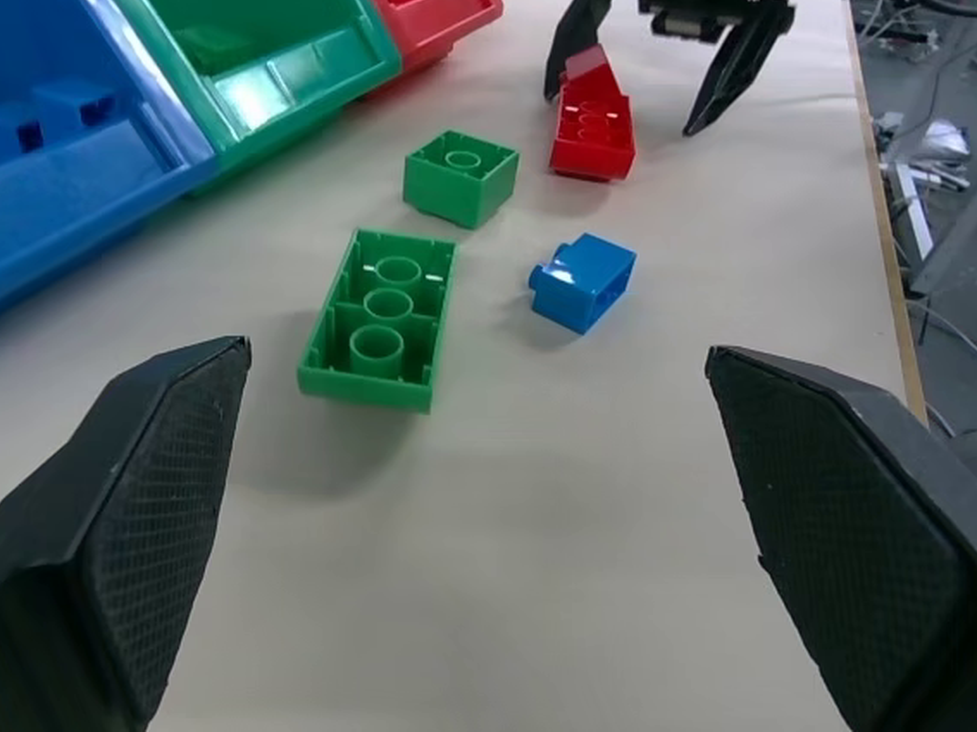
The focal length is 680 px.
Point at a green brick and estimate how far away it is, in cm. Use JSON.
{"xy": [373, 352], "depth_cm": 17.0}
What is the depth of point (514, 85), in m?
0.36
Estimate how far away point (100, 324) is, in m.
0.20
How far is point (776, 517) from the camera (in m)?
0.08
